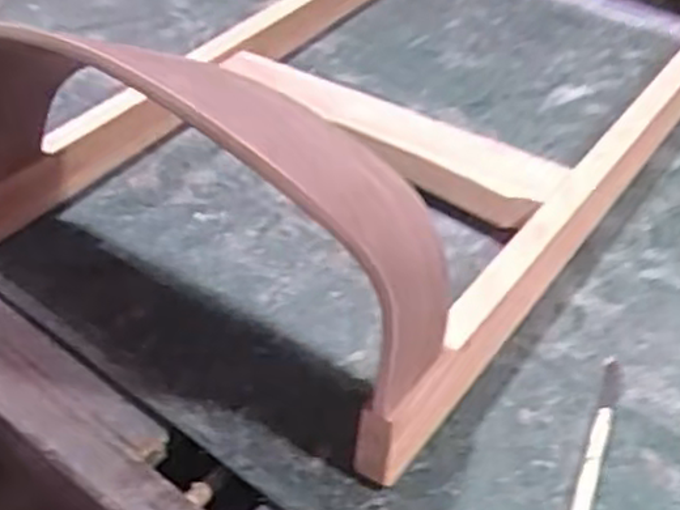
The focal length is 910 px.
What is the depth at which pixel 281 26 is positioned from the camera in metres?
1.17

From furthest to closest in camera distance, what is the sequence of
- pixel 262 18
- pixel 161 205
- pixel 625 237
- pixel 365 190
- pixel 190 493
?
pixel 262 18
pixel 161 205
pixel 625 237
pixel 190 493
pixel 365 190

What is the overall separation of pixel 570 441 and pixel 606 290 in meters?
0.17

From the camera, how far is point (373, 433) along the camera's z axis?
66.2 cm

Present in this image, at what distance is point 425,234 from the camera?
642 millimetres

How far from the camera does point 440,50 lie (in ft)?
3.63

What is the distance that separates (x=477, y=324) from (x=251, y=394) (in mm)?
193

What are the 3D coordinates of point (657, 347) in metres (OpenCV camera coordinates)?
(0.266, 0.077, 0.743)

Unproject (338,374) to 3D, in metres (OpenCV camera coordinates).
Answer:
(-0.001, 0.100, 0.754)

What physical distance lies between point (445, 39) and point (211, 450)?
61.9 cm

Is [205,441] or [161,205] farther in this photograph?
[161,205]

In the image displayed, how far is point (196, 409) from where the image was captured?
74.1cm

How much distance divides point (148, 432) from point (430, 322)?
25.3cm

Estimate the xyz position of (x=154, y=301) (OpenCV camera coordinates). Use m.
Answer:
(-0.169, 0.043, 0.843)

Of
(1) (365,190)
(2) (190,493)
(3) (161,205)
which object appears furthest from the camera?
(3) (161,205)

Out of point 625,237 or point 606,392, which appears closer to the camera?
point 606,392

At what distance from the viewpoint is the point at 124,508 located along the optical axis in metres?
0.69

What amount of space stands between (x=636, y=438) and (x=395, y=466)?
0.19 metres

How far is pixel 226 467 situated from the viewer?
0.71 m

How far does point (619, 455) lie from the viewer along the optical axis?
679mm

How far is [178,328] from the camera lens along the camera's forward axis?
809mm

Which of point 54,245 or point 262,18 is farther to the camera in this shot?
point 262,18

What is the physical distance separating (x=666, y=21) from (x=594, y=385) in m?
0.60
